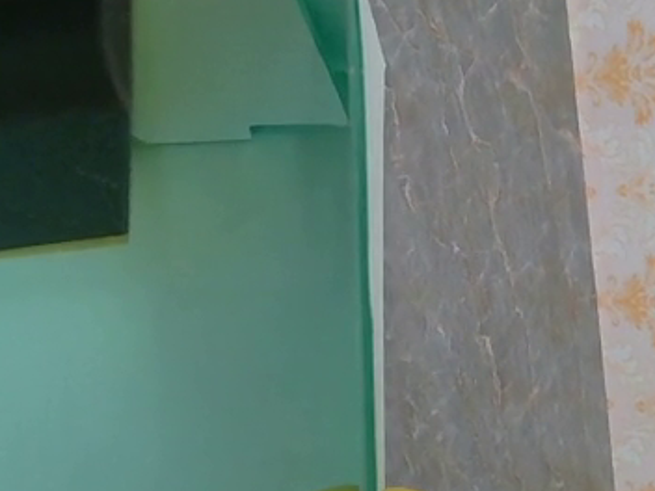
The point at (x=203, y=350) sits 143 mm from the camera.
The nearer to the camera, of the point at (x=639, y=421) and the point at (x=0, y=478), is the point at (x=0, y=478).
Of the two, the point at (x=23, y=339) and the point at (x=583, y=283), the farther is the point at (x=583, y=283).
